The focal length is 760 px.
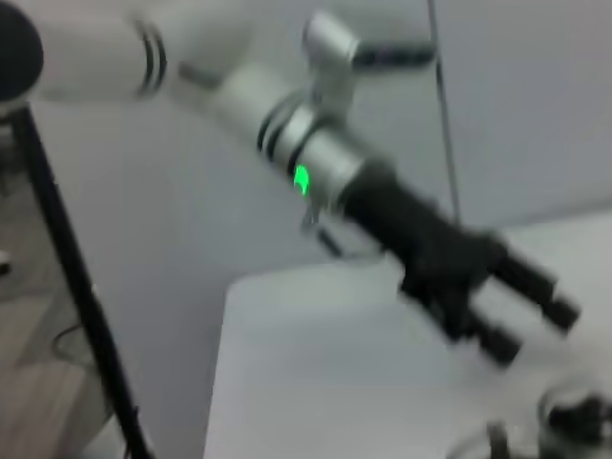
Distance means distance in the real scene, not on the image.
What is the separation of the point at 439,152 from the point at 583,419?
1.151 ft

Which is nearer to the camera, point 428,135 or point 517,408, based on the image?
point 517,408

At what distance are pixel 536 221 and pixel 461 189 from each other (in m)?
0.09

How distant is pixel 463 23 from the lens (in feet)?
2.35

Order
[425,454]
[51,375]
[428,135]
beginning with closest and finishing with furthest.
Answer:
[425,454]
[428,135]
[51,375]

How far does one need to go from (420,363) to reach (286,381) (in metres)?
0.11

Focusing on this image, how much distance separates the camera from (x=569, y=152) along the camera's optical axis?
77.3 centimetres

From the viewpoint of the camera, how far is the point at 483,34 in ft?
2.36

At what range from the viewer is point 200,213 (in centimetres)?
79.1

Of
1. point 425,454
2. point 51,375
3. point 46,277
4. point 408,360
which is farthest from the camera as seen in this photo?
point 46,277

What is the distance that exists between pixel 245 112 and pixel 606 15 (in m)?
0.38

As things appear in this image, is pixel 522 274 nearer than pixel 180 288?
Yes

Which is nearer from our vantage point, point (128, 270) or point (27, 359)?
point (128, 270)

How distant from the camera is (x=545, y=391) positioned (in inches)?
21.85

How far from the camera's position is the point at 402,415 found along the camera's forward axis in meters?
0.56

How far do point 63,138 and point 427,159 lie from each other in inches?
14.19

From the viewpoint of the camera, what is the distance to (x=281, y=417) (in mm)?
588

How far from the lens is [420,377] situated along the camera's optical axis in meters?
0.60

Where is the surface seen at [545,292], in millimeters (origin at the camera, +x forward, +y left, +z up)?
(547, -171, -45)

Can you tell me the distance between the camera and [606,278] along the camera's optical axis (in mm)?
677

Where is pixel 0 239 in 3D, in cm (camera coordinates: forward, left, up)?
(305.1, 118.4, -3.5)

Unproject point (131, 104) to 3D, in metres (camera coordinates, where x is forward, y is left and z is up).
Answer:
(0.744, 0.168, 0.120)

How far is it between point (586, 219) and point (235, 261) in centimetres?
36.7
